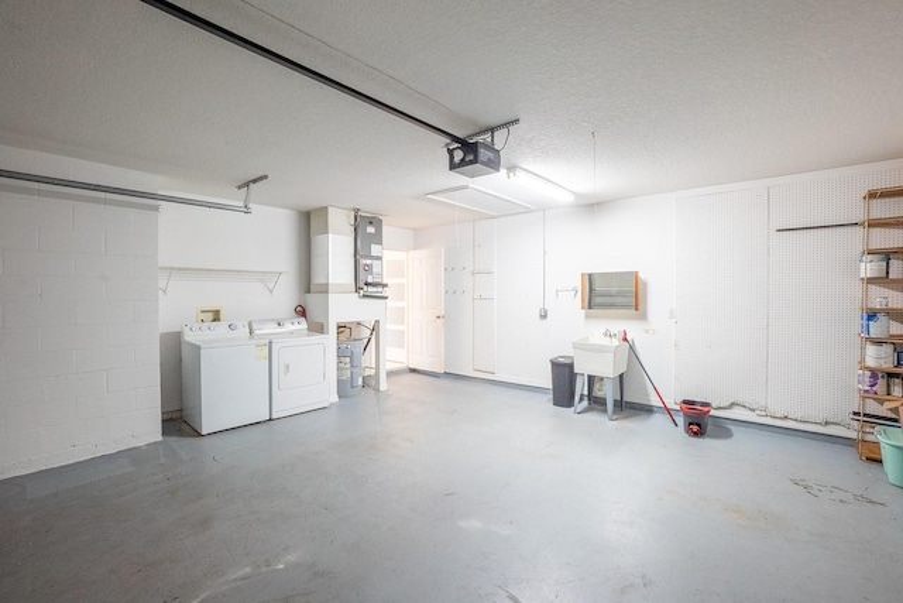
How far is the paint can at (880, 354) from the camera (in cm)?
328.3
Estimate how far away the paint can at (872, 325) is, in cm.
327.3
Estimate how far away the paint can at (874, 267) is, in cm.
329.5
